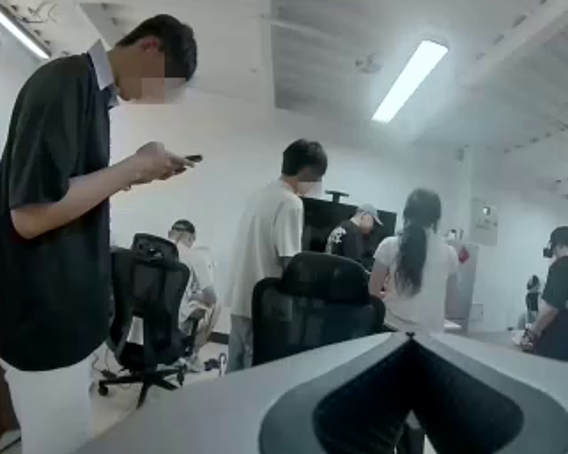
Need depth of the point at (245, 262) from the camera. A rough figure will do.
144 cm
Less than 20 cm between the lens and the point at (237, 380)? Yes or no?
yes
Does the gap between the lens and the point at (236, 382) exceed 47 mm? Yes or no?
yes
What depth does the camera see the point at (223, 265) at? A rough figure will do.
353 cm
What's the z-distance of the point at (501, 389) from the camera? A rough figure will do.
5 cm
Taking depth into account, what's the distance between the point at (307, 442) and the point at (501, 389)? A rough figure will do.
5 cm
